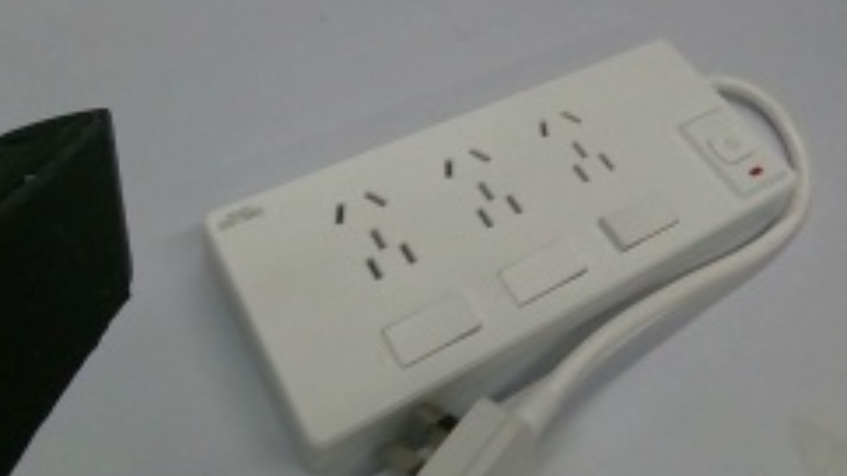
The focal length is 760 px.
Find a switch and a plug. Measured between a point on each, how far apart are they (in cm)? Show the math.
Switch: pixel (442, 323), depth: about 23.6 cm
Plug: pixel (474, 463), depth: about 20.5 cm
Difference in the image plane: about 3.1 cm
Depth difference = 23.6 - 20.5 = 3.1 cm
Total distance = sqrt(difference in the image plane^2 + depth difference^2) = sqrt(3.1^2 + 3.1^2) = 4.4 cm
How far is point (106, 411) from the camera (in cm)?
23.4
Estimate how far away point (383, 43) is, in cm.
34.3
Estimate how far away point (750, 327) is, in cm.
28.3
